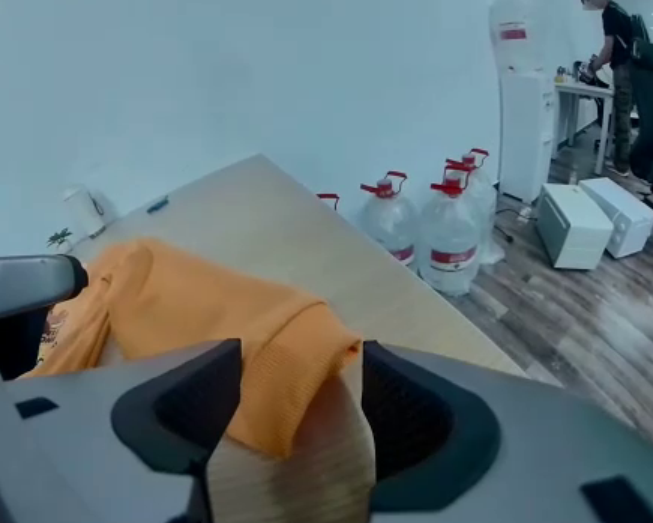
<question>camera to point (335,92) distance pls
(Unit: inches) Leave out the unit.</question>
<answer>29.3</answer>
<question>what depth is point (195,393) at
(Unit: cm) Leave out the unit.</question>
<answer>7.1</answer>
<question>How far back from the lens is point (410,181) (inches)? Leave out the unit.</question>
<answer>43.6</answer>
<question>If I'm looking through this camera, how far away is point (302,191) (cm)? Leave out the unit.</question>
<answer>35.7</answer>
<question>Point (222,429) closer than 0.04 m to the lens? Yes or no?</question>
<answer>no</answer>
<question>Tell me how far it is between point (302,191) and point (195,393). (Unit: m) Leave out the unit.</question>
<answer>0.330</answer>
